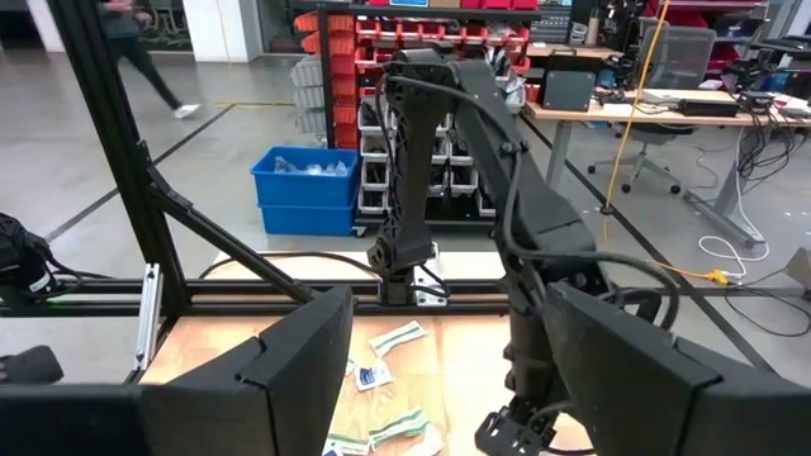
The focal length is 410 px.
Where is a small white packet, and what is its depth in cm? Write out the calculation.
Location: (373, 375)
Edge pixels: (356, 380), (387, 369)
Apparent span = sqrt((387 - 356)^2 + (380 - 369)^2) = 33 px
Real span ≈ 4.7 cm
Distance from the camera = focal length * real span / apparent span = 410 * 4.7 / 33 = 58.4 cm
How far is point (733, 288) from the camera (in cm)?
219.9
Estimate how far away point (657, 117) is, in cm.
217.6
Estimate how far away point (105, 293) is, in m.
0.70
